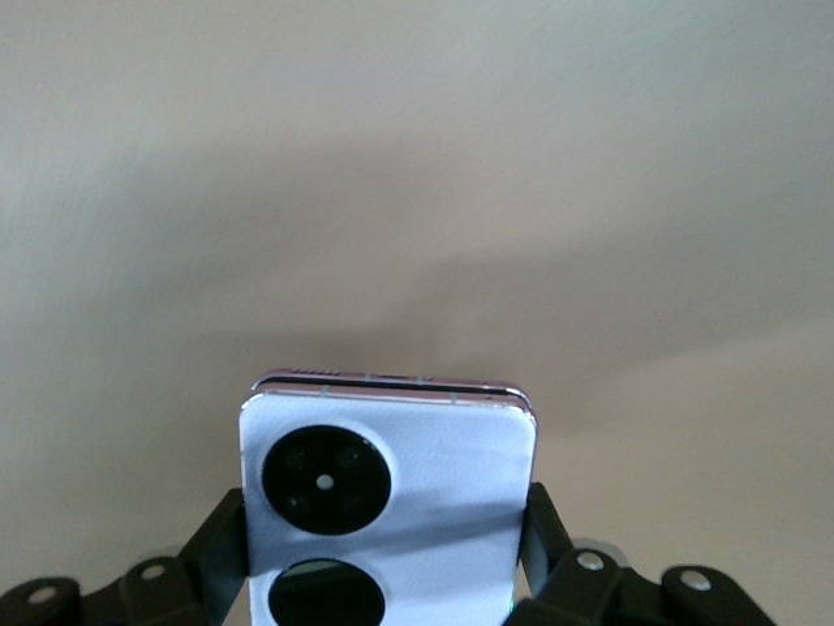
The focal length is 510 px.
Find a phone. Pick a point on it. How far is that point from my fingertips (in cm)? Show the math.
Where the fingertips would meet: pixel (387, 498), depth ≈ 16.4 cm
Phone: pixel (386, 483), depth ≈ 12.4 cm
Ahead = object depth - fingertip depth = 12.4 - 16.4 = -4.0 cm
Right of the fingertips ≈ 0.2 cm
Down from the fingertips ≈ -1.8 cm
Straight-line distance = √(ahead² + right² + down²) = √((-4.0)² + 0.2² + (-1.8)²) = 4.4 cm
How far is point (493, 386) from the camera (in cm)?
13.1
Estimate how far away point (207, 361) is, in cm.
22.1
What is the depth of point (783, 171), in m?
0.200
